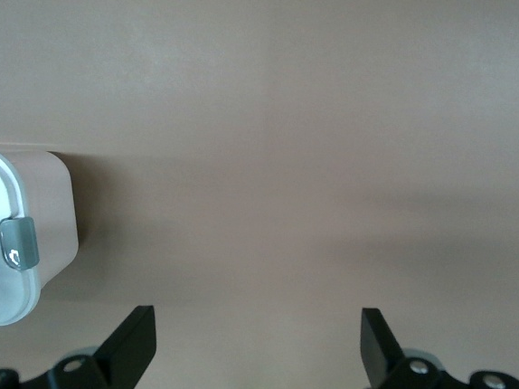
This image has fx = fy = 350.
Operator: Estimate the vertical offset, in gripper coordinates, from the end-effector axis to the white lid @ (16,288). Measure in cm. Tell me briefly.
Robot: Move 9.4 cm down.
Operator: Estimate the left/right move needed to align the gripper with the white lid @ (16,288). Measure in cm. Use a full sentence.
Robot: For the fingers to line up with the white lid @ (16,288), the hand should shift 32.2 cm to the left.
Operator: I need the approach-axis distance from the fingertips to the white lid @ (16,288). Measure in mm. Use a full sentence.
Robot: The approach-axis offset between the TCP and the white lid @ (16,288) is 263 mm.
